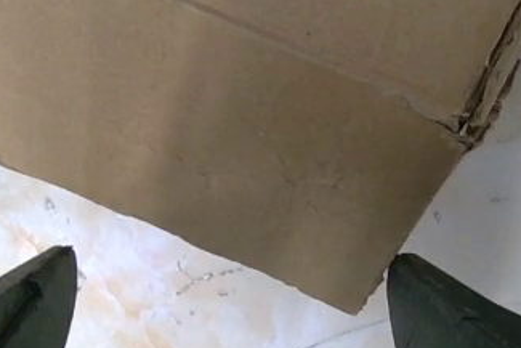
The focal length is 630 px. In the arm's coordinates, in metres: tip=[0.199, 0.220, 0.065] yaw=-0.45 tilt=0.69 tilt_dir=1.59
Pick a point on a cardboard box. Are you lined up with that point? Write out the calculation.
Cardboard box: at (231, 16)
Going straight down, the gripper lands at: (225, 265)
Error right in the picture: about 0.003 m
Error up in the picture: about 0.057 m
Picture right, in the arm's axes = (cos(yaw), sin(yaw)) = (cos(-0.45), sin(-0.45)) = (0.900, -0.435)
Picture up, in the arm's axes = (-sin(yaw), cos(yaw)) = (0.435, 0.900)
Move = error right * picture right + error up * picture up = 0.003 * (0.900, -0.435) + 0.057 * (0.435, 0.900) = (0.027, 0.050) m
Goal = tip + move = (0.199, 0.220) + (0.027, 0.050) = (0.226, 0.270) m
Length of the move = sqrt(0.027^2 + 0.050^2) = 0.057 m
Lined up (within 0.02 m)? 0.057 >= 0.02, so no
